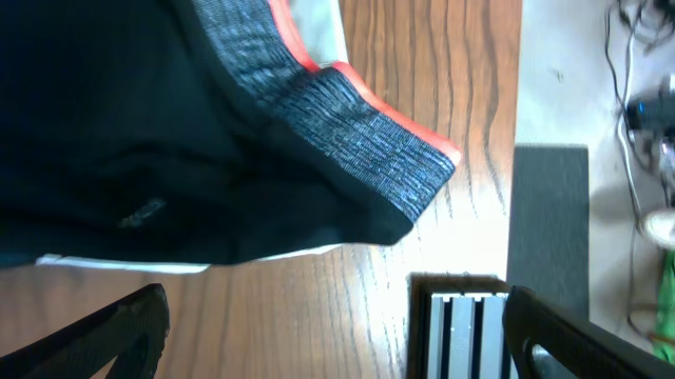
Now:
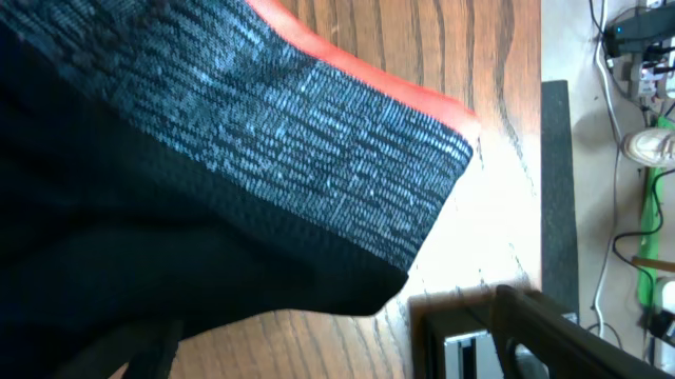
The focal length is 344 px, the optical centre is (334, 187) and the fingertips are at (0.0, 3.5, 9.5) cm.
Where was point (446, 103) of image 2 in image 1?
[443, 141]
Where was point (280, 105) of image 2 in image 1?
[360, 130]
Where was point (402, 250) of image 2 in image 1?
[411, 209]
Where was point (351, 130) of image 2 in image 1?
[392, 147]
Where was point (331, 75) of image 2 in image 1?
[385, 119]
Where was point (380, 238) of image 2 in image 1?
[401, 200]
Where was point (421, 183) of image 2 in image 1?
[424, 178]
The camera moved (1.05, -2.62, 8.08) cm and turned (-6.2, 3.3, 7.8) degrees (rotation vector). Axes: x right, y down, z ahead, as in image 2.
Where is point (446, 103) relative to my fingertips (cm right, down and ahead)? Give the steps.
Match in image 1: (443, 141)
Lens distortion: small
Corrected for the turn = (443, 141) rotated by (6.2, -3.3, -7.8) degrees = (414, 90)
Shift in x = 414 - 446 = -32 px
Pixels from centre = 414 - 334 = 80 px
Depth = (focal length * move right - pixels from centre * move ahead) / shift = (344 * 1.05 - 80 * 8.08) / (-32) = (361.2 - 646.4) / (-32) = -285.2 / (-32) = 8.9 cm
Right of the camera = (x - centre x) * depth / focal length = (446 - 334) * 8.9 / 344 = 2.9 cm
Down from the camera = (y - centre y) * depth / focal length = (103 - 187) * 8.9 / 344 = -2.2 cm
Offset = (right, down, depth) - fingertips = (2.9, -2.2, 8.9) - (0.0, 3.5, 9.5) = (2.9, -5.7, -0.6) cm
If I closed now, would that point be between the fingertips? no
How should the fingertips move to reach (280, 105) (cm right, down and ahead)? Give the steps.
Match in image 1: (360, 130)
Lens distortion: small
Corrected for the turn = (360, 130) rotated by (6.2, -3.3, -7.8) degrees = (330, 89)
Shift in x = 330 - 280 = 50 px
Pixels from centre = 330 - 334 = -4 px
Depth = (focal length * move right - pixels from centre * move ahead) / shift = (344 * 1.05 - (-4) * 8.08) / 50 = (361.2 - (-32.32)) / 50 = 393.52 / 50 = 7.9 cm
Right of the camera = (x - centre x) * depth / focal length = (280 - 334) * 7.9 / 344 = -1.2 cm
Down from the camera = (y - centre y) * depth / focal length = (105 - 187) * 7.9 / 344 = -1.9 cm
Offset = (right, down, depth) - fingertips = (-1.2, -1.9, 7.9) - (0.0, 3.5, 9.5) = (-1.2, -5.4, -1.6) cm
If I closed now, would that point be between the fingertips? no
